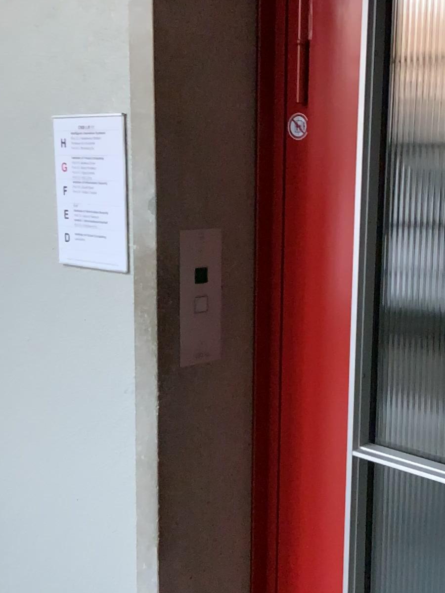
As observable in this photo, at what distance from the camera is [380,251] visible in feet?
6.52

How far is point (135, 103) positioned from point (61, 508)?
912mm

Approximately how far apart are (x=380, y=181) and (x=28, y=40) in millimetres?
928

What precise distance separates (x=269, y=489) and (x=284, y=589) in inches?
8.9

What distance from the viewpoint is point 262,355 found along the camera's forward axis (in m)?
1.63

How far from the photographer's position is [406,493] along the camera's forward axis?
2.54 m

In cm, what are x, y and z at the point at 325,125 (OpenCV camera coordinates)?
(19, -32, 147)

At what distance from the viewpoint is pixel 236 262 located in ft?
5.13

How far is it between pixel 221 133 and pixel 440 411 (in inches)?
54.5

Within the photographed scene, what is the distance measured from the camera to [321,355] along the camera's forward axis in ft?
5.03

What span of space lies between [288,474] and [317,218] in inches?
21.4

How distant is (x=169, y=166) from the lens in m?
1.43

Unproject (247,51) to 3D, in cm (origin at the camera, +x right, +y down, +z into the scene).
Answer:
(5, -47, 150)

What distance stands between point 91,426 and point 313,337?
1.67ft

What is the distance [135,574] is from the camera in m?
1.61

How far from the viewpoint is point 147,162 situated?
1422 mm

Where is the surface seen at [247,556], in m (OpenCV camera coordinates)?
(0.05, 0.55, 1.70)

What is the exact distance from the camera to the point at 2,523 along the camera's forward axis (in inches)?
77.3
